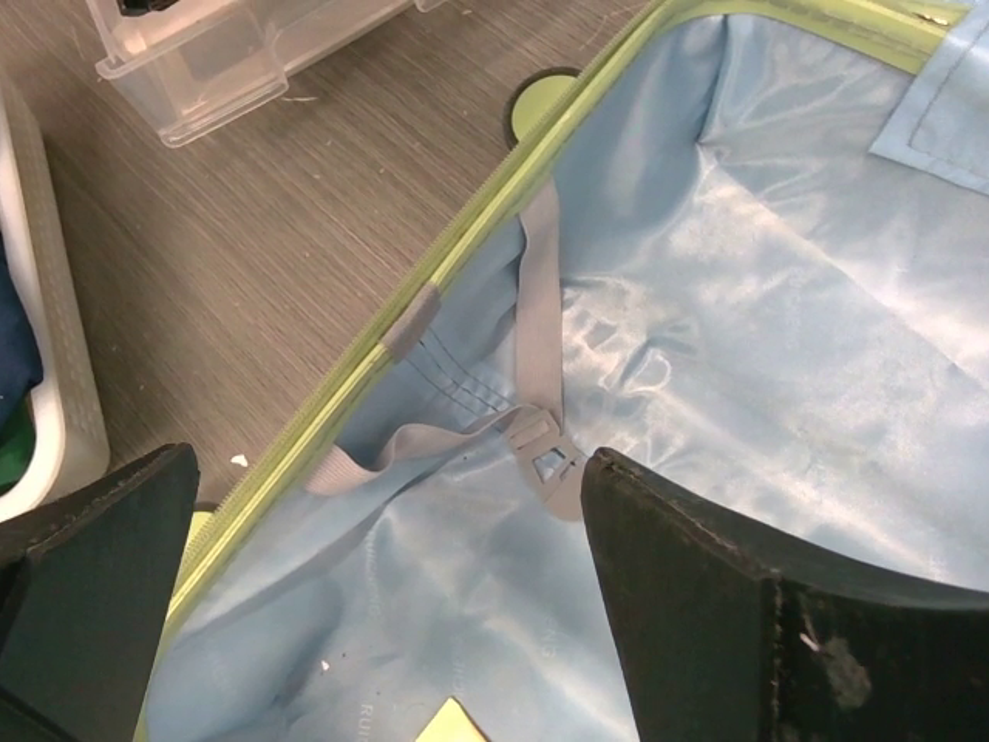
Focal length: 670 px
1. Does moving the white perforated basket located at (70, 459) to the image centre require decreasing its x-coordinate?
No
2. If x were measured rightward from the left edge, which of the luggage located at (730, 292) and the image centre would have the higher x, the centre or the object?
The object
